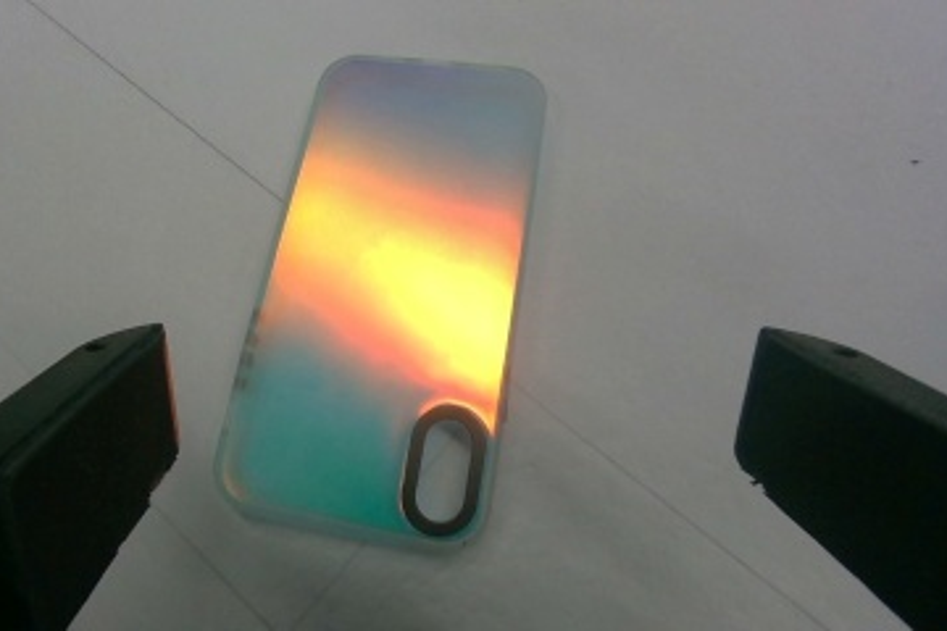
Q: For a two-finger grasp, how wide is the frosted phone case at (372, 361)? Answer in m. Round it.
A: Approx. 0.07 m.
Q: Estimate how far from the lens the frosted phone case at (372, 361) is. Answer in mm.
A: Approx. 168 mm.
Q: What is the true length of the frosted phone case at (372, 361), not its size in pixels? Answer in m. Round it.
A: Approx. 0.15 m.
